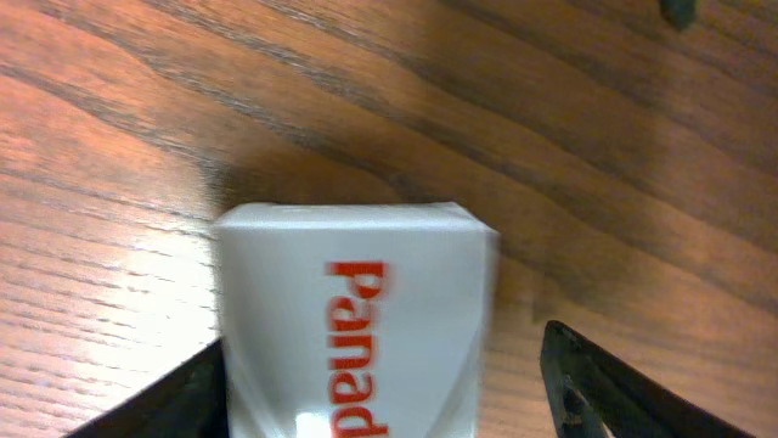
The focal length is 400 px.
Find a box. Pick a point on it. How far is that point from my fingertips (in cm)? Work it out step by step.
Where the fingertips would meet: pixel (384, 362), depth: about 9.5 cm
Box: pixel (358, 281), depth: about 7.7 cm
Forward = object depth - fingertip depth = 7.7 - 9.5 = -1.8 cm
Right of the fingertips: about -0.5 cm
Down from the fingertips: about -2.2 cm
Straight-line distance = sqrt(forward^2 + right^2 + down^2) = sqrt((-1.8)^2 + (-0.5)^2 + (-2.2)^2) = 2.9 cm
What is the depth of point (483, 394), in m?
0.109
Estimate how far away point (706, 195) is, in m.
0.105
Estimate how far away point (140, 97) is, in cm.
8.5
